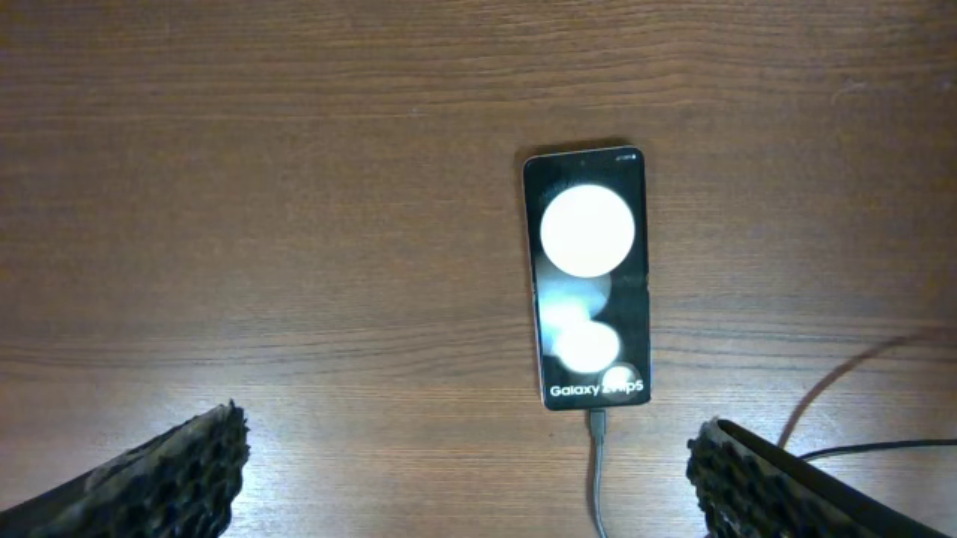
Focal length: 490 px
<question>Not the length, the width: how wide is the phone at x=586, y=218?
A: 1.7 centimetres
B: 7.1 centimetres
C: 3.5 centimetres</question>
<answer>B</answer>
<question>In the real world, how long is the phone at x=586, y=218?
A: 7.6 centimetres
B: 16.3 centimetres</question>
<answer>B</answer>
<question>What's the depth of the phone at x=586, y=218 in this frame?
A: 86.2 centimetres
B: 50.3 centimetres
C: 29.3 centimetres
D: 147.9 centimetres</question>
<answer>C</answer>
